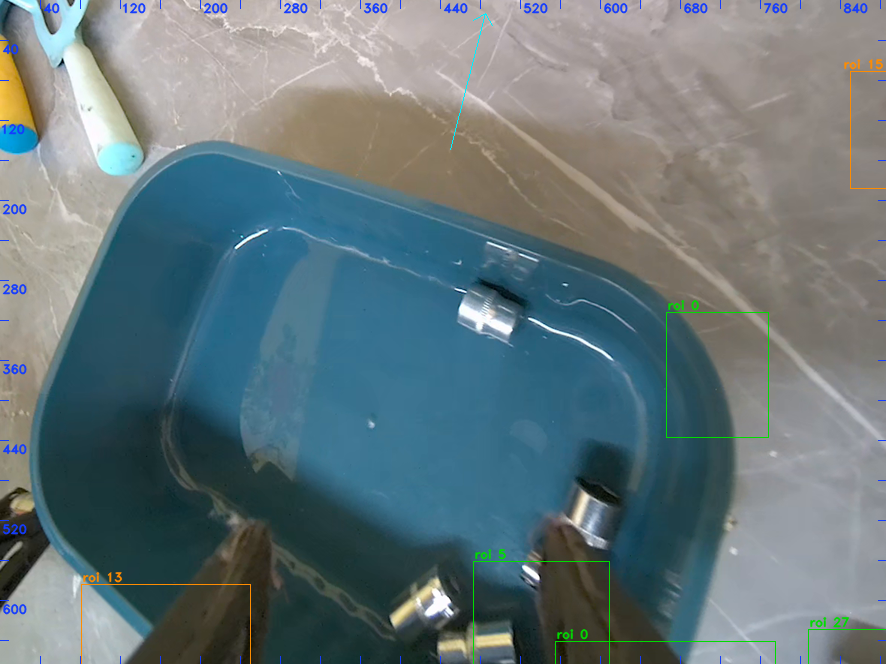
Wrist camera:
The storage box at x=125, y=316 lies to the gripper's left.
